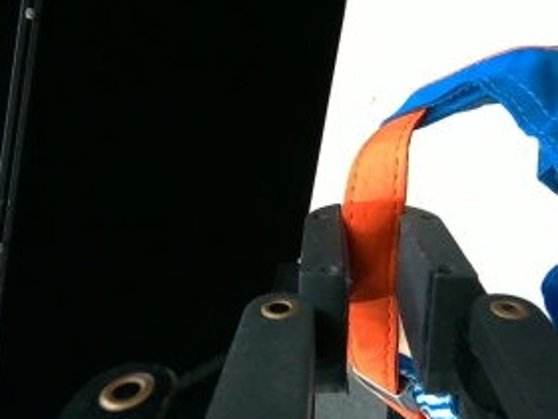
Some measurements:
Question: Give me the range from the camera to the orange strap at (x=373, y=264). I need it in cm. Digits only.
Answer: 11.7

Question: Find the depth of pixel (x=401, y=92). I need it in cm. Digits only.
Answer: 55.3

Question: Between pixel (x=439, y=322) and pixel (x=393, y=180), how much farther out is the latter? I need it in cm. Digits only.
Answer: 3.5

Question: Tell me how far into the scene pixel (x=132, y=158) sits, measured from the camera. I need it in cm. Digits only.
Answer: 114.9

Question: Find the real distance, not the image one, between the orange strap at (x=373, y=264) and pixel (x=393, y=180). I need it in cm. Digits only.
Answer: 2.4

